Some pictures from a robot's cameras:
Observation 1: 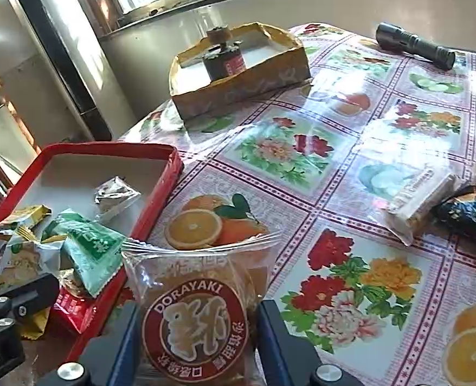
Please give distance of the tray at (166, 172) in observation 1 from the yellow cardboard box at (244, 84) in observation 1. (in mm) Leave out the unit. 176
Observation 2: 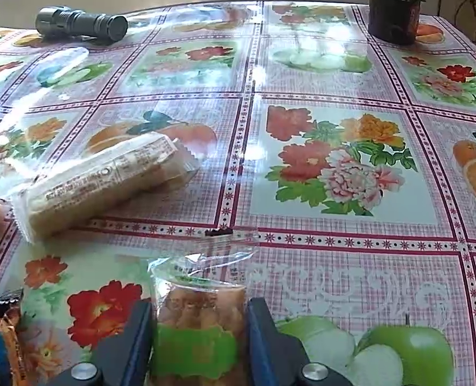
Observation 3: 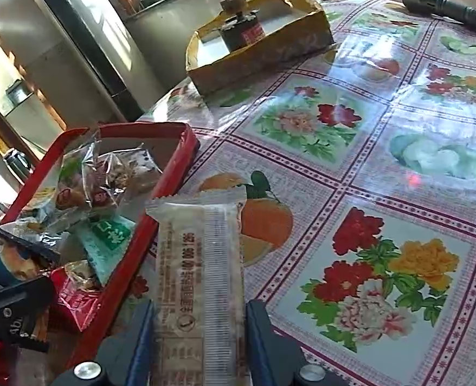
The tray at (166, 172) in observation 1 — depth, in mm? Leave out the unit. 280
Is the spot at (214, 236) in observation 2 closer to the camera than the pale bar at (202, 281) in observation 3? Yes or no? no
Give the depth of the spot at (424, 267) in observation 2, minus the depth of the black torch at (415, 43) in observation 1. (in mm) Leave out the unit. -339
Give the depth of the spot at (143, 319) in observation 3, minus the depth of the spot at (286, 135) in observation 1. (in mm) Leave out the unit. -249
